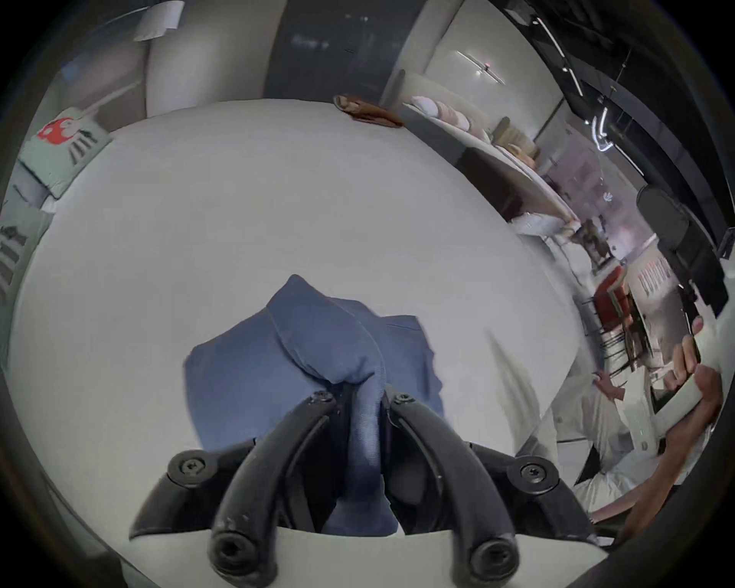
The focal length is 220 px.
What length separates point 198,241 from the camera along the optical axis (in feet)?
0.762

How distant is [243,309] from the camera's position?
0.695 feet

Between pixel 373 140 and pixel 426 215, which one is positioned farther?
pixel 373 140

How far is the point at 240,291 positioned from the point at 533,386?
1.553 ft

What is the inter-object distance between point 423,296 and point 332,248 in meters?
0.146

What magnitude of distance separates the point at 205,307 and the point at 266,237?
0.412ft

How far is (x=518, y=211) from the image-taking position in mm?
1314

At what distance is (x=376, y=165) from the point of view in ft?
1.645

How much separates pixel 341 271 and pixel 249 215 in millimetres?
169

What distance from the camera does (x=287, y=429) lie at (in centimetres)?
6.7

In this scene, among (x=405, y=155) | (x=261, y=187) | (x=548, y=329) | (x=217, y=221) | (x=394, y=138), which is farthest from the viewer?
(x=394, y=138)

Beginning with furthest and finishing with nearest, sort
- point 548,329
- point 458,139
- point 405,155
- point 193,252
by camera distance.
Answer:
1. point 458,139
2. point 405,155
3. point 548,329
4. point 193,252

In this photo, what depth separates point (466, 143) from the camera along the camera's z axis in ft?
4.882

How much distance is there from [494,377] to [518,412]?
0.261 feet

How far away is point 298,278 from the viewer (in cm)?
24.5

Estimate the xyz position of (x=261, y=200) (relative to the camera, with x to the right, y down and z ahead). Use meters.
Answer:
(-0.174, -0.152, 0.308)

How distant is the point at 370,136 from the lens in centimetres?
64.0

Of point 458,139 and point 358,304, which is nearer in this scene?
point 358,304

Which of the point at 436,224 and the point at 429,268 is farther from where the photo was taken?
the point at 436,224

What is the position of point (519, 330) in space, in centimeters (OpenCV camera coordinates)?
(28.8, 7.0, 34.8)

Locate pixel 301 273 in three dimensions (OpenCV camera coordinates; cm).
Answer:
(-8.2, -2.5, 26.0)

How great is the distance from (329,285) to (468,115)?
364.1 centimetres

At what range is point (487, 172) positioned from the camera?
1.369 meters
